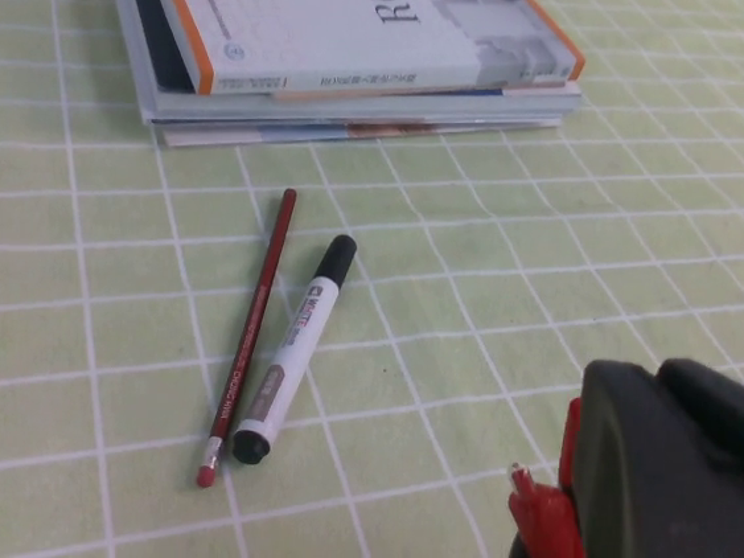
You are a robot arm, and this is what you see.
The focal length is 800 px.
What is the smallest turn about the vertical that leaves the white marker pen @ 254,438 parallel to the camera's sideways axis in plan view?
74 degrees.

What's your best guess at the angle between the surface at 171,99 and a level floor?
81 degrees.

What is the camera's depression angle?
44 degrees.

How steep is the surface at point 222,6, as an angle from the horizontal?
1 degree.

